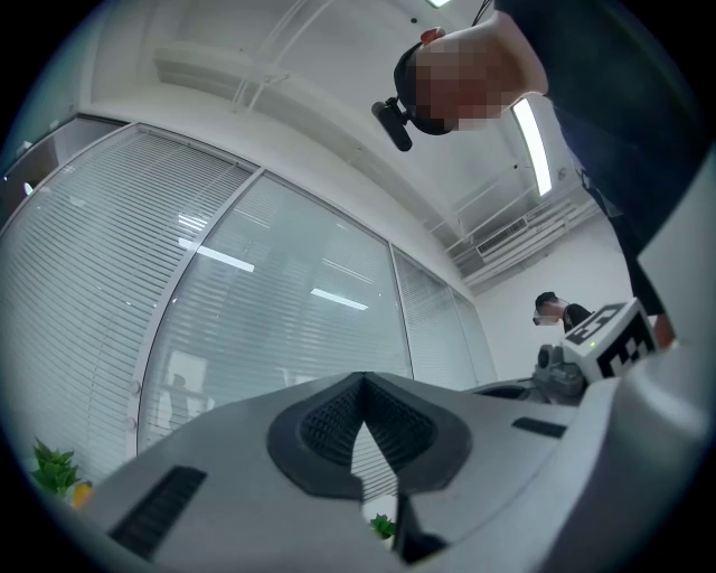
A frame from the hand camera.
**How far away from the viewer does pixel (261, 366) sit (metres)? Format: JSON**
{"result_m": 0.474}

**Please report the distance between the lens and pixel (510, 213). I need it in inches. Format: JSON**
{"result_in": 85.7}

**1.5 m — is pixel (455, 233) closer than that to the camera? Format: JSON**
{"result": false}

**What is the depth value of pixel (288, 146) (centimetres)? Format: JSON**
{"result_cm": 115.8}

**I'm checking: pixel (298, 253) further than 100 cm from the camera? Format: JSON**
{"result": false}

